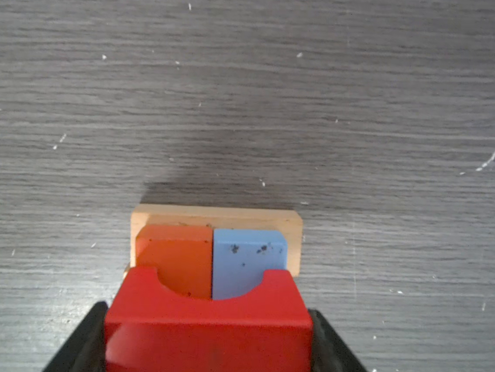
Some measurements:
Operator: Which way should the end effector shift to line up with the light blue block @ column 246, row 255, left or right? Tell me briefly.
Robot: Going by the photo, right.
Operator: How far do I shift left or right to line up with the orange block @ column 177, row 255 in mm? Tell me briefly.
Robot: From here, 16 mm to the left.
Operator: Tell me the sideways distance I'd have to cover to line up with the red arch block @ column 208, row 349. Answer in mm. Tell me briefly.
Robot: 3 mm to the left, more or less.
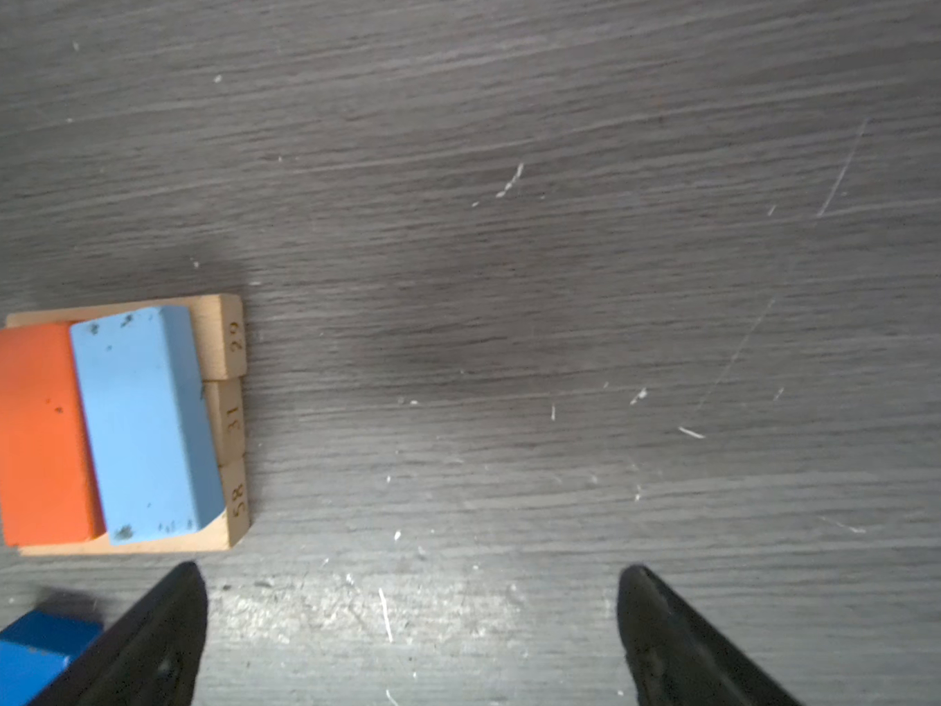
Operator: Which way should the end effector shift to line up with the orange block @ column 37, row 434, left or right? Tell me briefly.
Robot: Going by the photo, left.
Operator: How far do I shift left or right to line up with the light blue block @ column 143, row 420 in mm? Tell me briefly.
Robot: From here, 76 mm to the left.
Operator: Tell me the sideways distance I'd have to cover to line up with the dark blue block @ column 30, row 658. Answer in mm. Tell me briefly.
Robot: 129 mm to the left, more or less.
